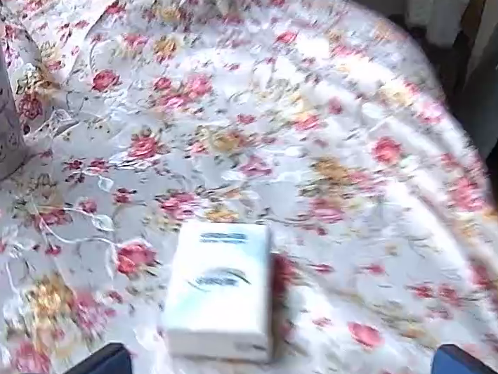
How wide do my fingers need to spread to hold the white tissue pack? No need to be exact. roughly 0.05 m
